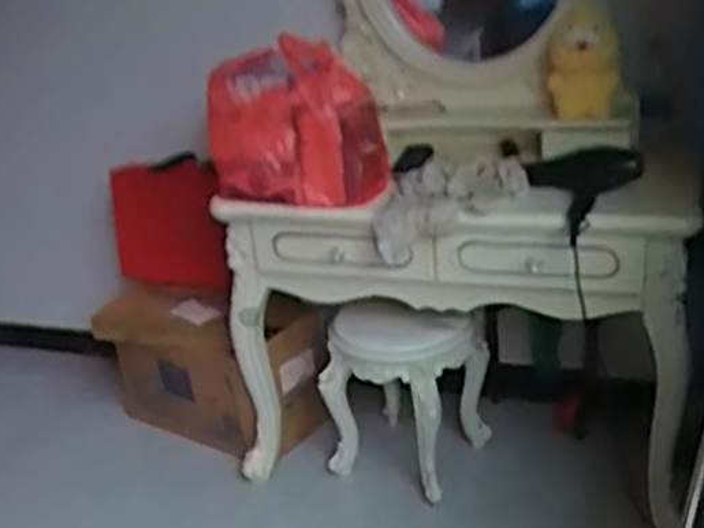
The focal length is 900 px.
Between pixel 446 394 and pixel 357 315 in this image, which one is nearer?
pixel 357 315

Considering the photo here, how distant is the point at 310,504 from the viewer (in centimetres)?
214.1

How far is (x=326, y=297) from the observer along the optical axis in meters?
1.99

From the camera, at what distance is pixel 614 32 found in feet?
6.61

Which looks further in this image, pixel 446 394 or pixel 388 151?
pixel 446 394

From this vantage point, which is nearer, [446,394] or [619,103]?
[619,103]

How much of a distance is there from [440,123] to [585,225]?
0.57 metres

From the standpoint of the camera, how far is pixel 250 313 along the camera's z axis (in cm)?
204.4

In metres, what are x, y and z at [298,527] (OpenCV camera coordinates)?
(-0.123, 0.609, 2.084)

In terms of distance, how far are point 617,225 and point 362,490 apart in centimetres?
92.1

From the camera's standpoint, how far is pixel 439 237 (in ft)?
6.07

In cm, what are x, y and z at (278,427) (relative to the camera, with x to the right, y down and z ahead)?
(-18.6, 41.1, 226.3)

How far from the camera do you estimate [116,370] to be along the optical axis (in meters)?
2.39

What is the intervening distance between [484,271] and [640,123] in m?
0.56

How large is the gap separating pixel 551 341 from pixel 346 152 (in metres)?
0.80

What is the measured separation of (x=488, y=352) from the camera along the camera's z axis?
2242 millimetres

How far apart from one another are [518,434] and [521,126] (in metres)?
0.79

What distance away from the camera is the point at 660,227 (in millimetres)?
1680

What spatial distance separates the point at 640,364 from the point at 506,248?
23.64 inches

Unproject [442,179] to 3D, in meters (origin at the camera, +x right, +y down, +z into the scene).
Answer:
(0.190, -0.177, 1.902)

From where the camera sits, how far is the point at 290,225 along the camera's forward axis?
1926 millimetres
